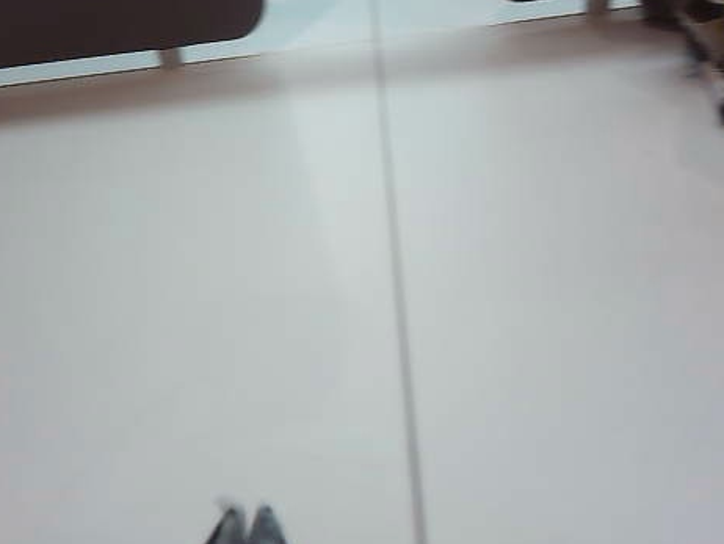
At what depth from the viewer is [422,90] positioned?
0.569m

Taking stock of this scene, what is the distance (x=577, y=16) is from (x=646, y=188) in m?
0.322

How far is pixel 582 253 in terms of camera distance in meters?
0.371

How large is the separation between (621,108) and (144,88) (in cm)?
41.2

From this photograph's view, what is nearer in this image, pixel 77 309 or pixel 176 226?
pixel 77 309

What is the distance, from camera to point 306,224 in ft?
1.382

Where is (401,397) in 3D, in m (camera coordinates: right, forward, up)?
(0.017, 0.302, -0.052)

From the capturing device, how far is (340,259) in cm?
38.8

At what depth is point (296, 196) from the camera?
449mm

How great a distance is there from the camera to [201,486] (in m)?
0.274

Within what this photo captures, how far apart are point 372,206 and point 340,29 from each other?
0.360m

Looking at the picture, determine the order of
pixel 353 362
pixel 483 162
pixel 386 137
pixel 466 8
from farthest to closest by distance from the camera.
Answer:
pixel 466 8
pixel 386 137
pixel 483 162
pixel 353 362

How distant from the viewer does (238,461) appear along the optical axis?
0.925ft

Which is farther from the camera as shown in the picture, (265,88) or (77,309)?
(265,88)

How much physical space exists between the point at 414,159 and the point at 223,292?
0.171m

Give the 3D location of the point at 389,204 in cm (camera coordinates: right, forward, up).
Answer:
(1.7, 43.0, 4.1)

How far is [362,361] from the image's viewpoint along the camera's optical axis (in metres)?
0.321

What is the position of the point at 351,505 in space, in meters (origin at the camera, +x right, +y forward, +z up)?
(-0.004, 0.262, -0.084)

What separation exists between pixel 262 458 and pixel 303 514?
0.032 metres

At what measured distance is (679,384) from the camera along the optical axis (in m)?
0.295

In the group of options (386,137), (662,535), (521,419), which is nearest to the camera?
(662,535)

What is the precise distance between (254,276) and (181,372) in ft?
0.247
